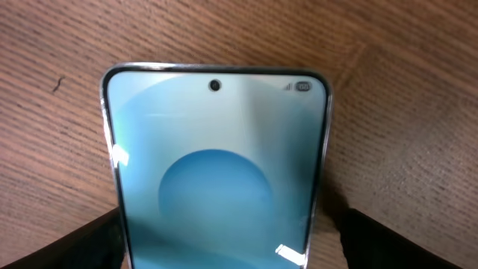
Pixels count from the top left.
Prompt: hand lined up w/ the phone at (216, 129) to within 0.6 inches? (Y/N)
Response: N

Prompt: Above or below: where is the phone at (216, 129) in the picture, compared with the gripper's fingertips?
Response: above

